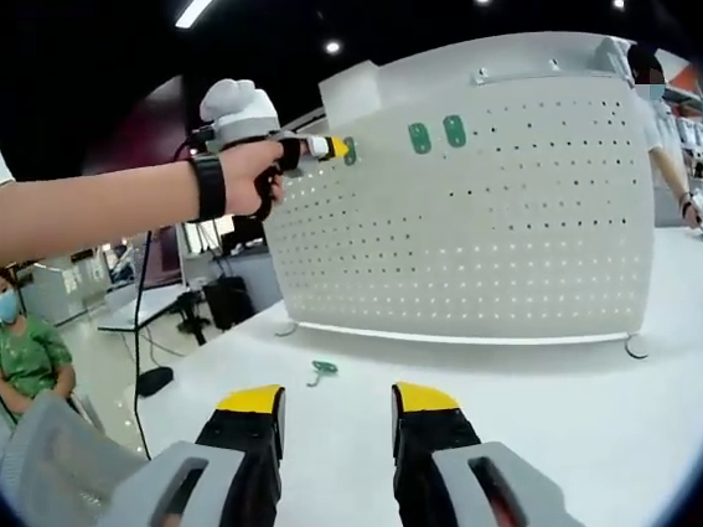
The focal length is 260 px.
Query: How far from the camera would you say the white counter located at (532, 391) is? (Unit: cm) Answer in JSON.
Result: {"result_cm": 23.4}
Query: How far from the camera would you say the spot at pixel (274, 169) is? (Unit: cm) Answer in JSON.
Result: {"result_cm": 26.0}
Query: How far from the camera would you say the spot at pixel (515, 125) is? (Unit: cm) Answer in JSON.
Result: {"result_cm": 24.9}
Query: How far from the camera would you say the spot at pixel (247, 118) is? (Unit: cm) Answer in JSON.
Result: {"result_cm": 21.0}
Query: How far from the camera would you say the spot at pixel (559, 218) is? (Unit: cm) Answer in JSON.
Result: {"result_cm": 25.4}
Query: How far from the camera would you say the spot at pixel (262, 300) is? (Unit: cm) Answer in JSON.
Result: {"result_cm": 247.4}
